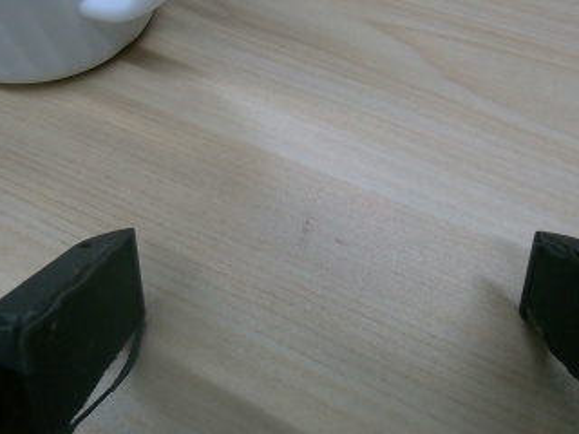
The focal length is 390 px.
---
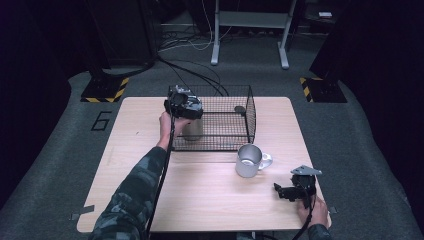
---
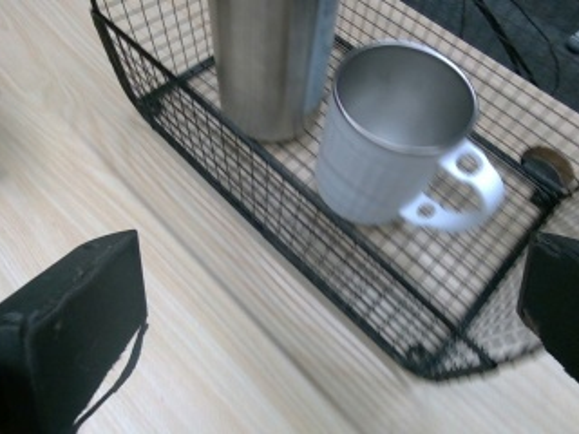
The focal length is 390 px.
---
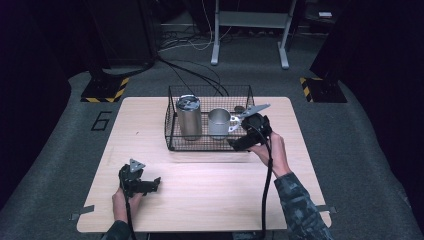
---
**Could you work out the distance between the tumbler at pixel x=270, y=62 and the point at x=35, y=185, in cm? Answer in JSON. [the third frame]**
{"answer_cm": 21.3}

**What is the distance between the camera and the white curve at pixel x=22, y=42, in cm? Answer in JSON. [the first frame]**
{"answer_cm": 11.8}

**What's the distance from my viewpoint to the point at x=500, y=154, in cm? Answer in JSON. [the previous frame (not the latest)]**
{"answer_cm": 34.1}

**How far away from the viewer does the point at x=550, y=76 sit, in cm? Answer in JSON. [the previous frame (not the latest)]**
{"answer_cm": 131.4}

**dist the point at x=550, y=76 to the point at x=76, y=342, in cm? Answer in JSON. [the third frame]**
{"answer_cm": 163.4}

